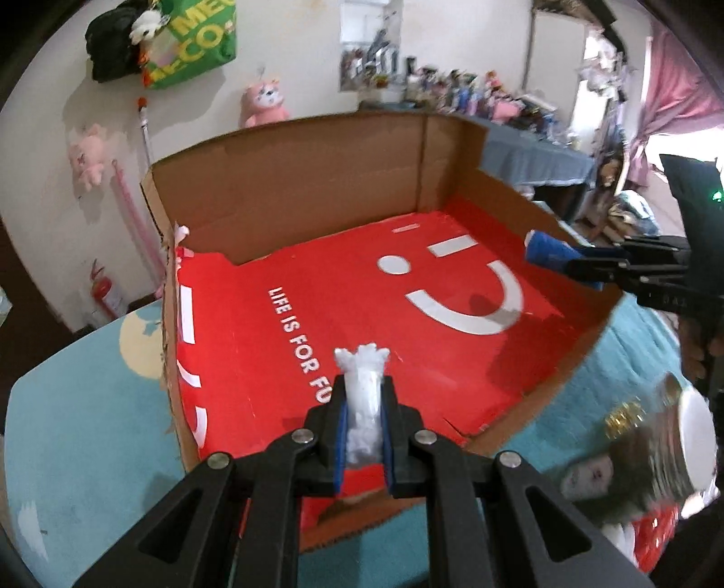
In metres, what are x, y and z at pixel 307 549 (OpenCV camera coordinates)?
(-0.026, 0.113, 0.095)

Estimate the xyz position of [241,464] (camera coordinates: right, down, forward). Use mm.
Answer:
(-35, 44, 67)

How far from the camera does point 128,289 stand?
40.82 inches

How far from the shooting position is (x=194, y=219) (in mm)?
211

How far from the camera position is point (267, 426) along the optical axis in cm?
15.8

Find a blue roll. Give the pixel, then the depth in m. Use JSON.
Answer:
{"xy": [545, 247], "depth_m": 0.181}

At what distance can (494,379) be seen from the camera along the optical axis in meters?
0.196

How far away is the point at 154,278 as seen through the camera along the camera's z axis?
3.593 feet

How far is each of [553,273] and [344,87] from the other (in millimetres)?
1177

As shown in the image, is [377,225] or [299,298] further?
[377,225]

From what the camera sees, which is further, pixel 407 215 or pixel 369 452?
pixel 407 215

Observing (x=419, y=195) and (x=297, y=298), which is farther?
(x=419, y=195)

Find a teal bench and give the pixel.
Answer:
[81, 398]

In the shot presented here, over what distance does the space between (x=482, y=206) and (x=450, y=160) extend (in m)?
0.072

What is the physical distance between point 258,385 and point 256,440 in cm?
4.2

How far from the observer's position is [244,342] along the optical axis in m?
0.201

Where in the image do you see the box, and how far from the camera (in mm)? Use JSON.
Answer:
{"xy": [289, 194], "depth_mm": 247}

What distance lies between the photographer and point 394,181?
29.4 centimetres

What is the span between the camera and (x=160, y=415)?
0.167m

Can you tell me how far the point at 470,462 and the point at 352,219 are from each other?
288 mm
